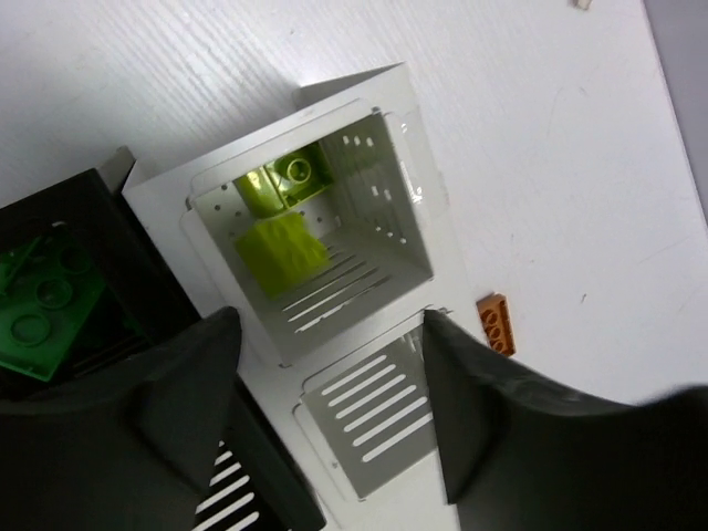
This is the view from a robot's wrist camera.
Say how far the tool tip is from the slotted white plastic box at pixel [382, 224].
The slotted white plastic box at pixel [382, 224] sits 8.0 cm from the gripper's fingertips.
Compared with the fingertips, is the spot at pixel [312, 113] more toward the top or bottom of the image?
The spot at pixel [312, 113] is closer to the top edge than the fingertips.
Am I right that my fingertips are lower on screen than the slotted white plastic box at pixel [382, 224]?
Yes.
